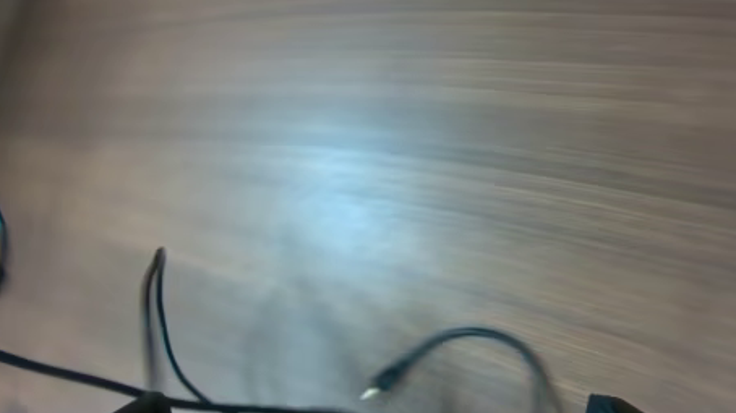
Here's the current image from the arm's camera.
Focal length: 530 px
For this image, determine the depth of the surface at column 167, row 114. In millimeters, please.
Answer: 631 millimeters
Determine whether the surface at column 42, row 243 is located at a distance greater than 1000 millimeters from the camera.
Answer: no
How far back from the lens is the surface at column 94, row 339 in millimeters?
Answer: 607 millimeters
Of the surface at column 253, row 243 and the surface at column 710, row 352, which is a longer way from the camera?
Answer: the surface at column 253, row 243
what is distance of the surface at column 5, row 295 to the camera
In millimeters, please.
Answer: 715 millimeters
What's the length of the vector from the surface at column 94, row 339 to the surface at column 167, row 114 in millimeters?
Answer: 274 millimeters
